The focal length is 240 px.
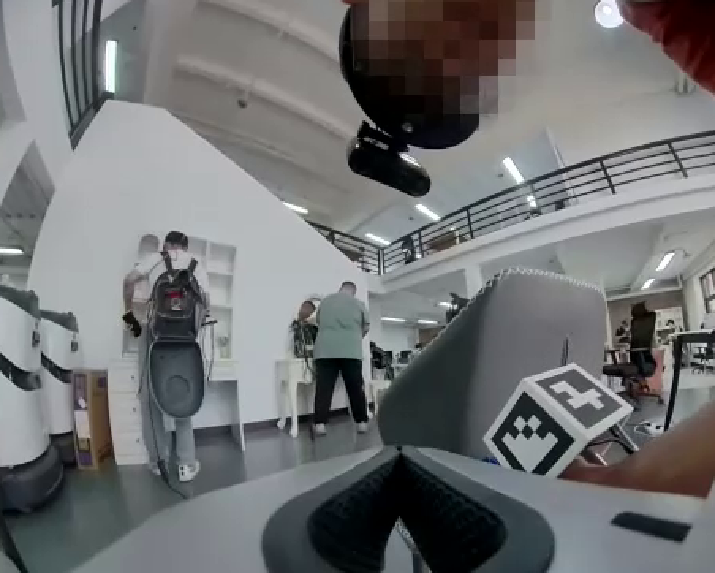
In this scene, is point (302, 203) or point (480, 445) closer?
point (480, 445)

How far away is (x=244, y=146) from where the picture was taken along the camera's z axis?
547.3 centimetres

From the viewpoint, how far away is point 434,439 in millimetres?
229

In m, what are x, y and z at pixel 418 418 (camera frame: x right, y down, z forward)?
(0.069, 0.155, 0.246)

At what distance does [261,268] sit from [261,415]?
1.569 meters

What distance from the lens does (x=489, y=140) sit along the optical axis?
4.370m

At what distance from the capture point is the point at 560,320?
0.233 m

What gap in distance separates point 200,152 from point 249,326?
2084 mm

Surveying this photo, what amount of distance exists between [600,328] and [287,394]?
8.650 feet

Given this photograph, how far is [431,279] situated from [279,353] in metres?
3.459

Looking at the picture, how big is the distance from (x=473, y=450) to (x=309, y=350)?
7.447 feet

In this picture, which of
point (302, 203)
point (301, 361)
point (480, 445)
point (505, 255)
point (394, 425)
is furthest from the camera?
point (302, 203)

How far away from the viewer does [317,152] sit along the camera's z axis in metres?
5.807

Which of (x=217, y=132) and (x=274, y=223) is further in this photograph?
(x=217, y=132)

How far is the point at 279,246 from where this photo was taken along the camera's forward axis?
112.73 inches

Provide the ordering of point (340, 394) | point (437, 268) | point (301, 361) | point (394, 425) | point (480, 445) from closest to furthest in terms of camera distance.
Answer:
point (480, 445), point (394, 425), point (301, 361), point (340, 394), point (437, 268)

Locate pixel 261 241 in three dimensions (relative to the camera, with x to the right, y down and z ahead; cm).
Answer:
(-109.1, -52.8, 272.5)

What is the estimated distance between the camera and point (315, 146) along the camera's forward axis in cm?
562.6

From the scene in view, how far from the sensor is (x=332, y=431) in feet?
6.950

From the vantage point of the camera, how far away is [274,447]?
5.516 ft

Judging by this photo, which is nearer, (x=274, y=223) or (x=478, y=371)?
(x=478, y=371)

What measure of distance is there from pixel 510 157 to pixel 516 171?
48.6 cm

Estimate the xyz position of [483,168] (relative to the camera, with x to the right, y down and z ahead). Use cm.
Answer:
(291.2, -296.8, 513.5)
